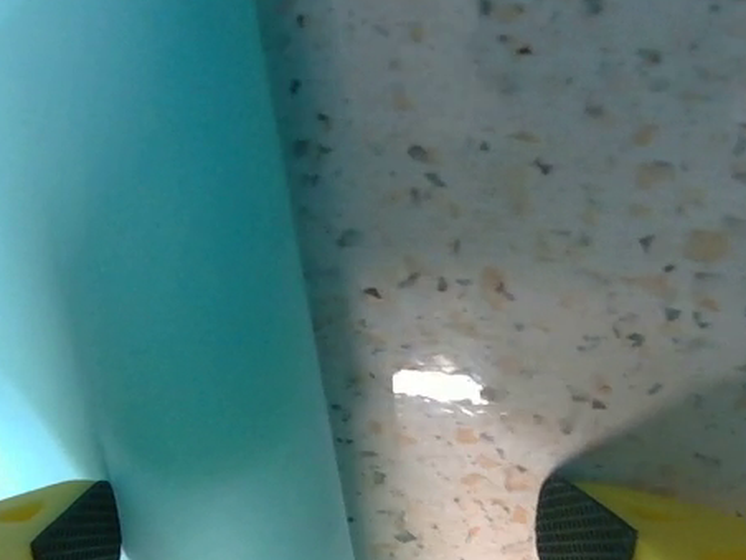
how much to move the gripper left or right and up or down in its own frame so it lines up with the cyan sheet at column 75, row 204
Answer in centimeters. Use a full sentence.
It's 4.0 cm to the left and 3.8 cm up in the gripper's frame.

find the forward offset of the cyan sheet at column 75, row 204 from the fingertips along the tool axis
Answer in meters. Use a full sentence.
The forward distance from the fingertips along the gripper's pointing direction to the cyan sheet at column 75, row 204 is 0.025 m.

